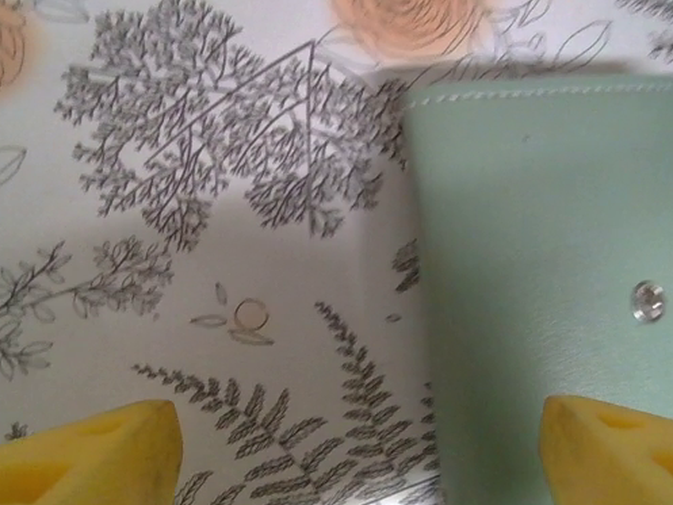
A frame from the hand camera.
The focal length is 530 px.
### Forward distance along the gripper's pointing direction, fingertips to the green card holder located at 562,194?
roughly 3.7 cm

### distance left right from fingers to the green card holder located at 562,194?
right by 4.4 cm

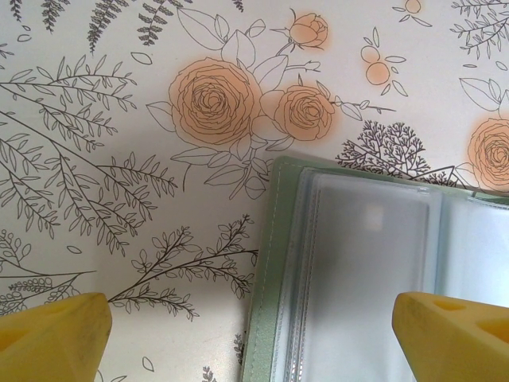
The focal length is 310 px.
### Forward distance along the gripper's pointing direction, fingertips to the sage-green card holder located at 352,239?
roughly 4.9 cm

### distance left right from fingers to the sage-green card holder located at 352,239?
right by 4.2 cm

